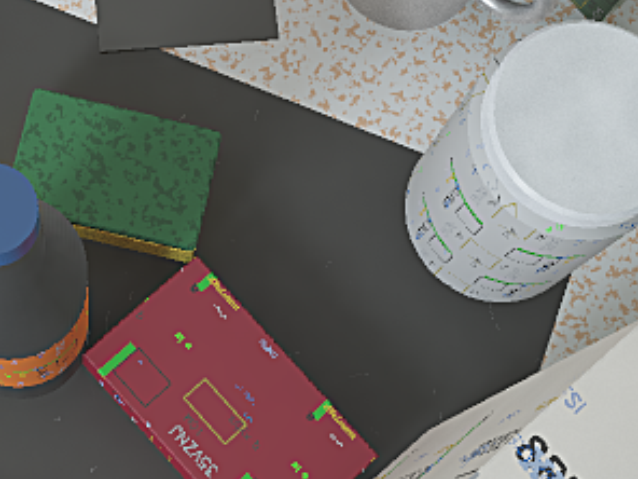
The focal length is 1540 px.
In this picture, how far from the camera is the spot at pixel <483, 160> in cm?
=> 60.9 cm
Camera distance of the sponge @ <119, 171> in cm?
=> 69.7 cm
Please report the distance between the lens and the spot at pixel <186, 357>. [cm]
=> 67.9 cm
